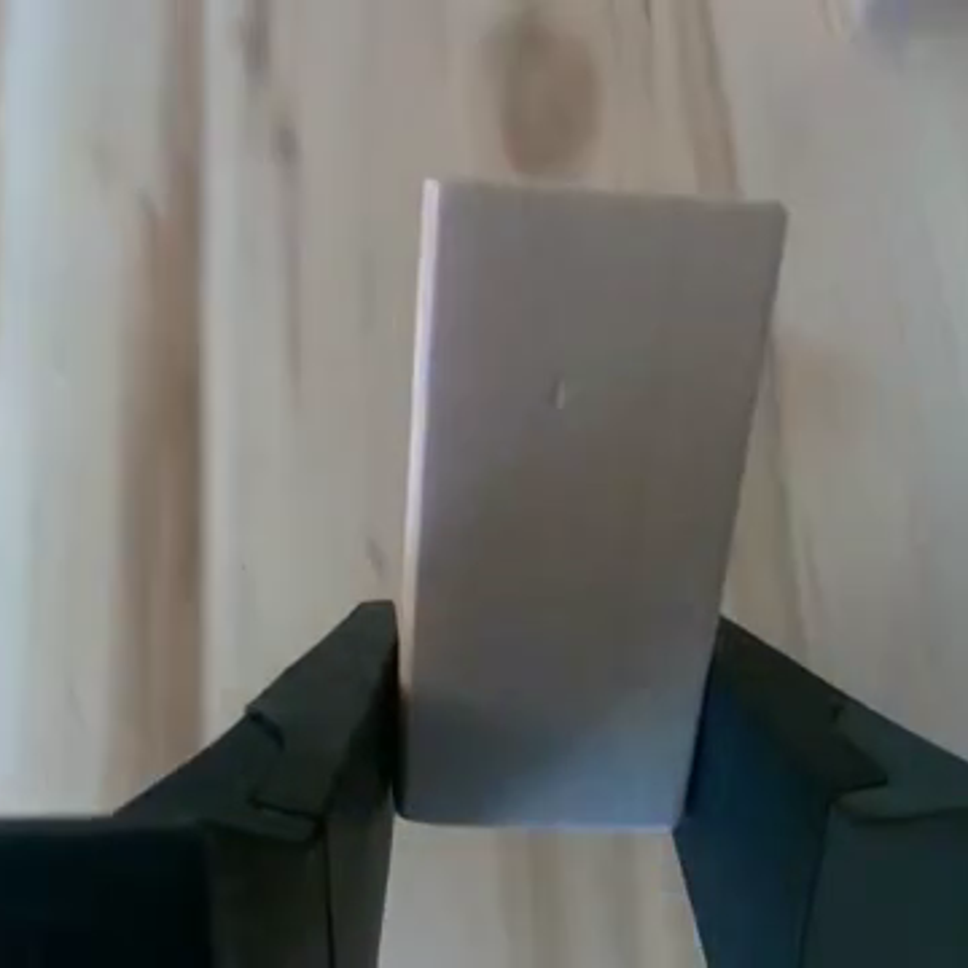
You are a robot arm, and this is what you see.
The plain light-wood rectangular block has a width of 2.8 centimetres.
Seen from the camera, the plain light-wood rectangular block lies at a depth of 7.1 centimetres.
The length of the plain light-wood rectangular block is about 5.9 centimetres.
